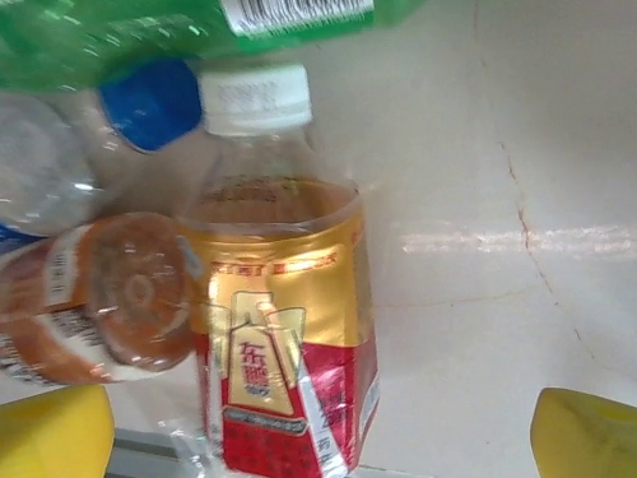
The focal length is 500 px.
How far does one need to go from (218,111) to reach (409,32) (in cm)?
6.2

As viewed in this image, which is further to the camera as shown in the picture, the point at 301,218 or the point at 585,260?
the point at 585,260

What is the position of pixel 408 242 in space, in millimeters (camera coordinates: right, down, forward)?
(32, 1, 177)

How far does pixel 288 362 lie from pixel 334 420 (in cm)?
2.5

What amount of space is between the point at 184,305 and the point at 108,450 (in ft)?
0.267

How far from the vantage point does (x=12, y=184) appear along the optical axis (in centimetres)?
16.2

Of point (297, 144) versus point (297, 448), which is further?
point (297, 144)

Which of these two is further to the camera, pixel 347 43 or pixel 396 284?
pixel 396 284

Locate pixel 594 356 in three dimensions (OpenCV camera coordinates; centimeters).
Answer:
(9.5, 4.0, 17.2)

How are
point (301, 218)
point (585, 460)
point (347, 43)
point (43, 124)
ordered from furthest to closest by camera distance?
point (43, 124) > point (347, 43) > point (301, 218) > point (585, 460)

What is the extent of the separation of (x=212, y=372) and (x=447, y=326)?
87 millimetres

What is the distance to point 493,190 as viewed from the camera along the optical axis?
160mm

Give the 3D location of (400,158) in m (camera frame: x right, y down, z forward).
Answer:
(0.027, -0.027, 0.166)

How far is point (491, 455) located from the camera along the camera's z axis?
0.203 m

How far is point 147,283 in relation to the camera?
0.544ft

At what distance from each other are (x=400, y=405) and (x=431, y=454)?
2.7 centimetres

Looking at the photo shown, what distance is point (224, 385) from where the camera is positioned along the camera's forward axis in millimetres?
151

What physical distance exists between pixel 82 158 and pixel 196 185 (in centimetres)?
4.4

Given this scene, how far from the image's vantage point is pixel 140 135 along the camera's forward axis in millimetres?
152

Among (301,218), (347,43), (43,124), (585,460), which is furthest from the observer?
(43,124)

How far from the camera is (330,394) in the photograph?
0.149m

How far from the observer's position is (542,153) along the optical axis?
151 mm

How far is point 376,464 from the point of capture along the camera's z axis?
0.738ft
